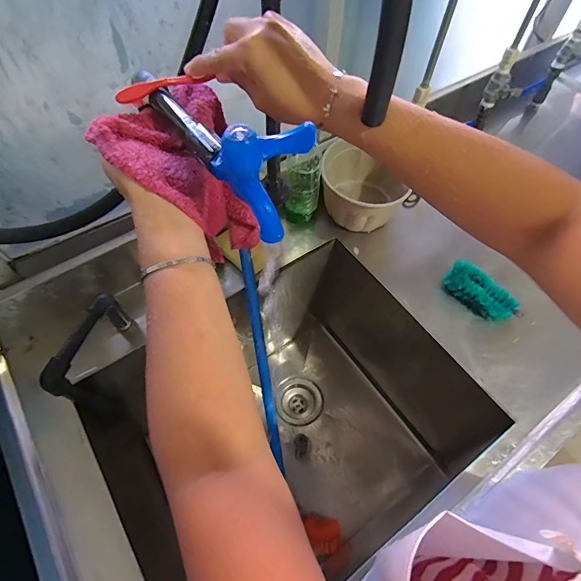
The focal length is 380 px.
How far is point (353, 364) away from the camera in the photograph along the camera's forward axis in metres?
0.967

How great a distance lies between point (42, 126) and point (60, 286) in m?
0.234

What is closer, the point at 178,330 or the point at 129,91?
the point at 178,330

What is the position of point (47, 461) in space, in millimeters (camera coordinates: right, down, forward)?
(-344, 242, 537)

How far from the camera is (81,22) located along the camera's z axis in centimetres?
48.8

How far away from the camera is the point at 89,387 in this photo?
0.606 m

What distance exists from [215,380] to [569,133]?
1.150 m

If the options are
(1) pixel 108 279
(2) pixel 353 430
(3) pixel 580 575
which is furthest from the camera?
(2) pixel 353 430

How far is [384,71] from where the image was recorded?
281 mm

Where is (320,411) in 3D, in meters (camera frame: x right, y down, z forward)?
(0.073, 0.292, 0.915)

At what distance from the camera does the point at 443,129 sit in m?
0.312

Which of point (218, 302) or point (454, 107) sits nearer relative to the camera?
point (218, 302)

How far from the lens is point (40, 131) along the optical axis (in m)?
0.549

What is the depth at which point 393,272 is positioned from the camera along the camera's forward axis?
2.330 ft

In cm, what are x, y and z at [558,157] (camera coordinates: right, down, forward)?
(69.6, -34.5, 98.4)

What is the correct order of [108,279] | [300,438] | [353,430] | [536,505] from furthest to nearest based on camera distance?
1. [353,430]
2. [300,438]
3. [108,279]
4. [536,505]

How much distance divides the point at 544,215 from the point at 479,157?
0.220 ft

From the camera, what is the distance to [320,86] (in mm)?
323

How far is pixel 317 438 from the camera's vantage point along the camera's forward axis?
882 mm

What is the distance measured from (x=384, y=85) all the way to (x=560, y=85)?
1098 millimetres

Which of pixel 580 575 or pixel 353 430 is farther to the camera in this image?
pixel 353 430

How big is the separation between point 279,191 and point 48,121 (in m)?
0.346

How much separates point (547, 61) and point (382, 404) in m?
1.001
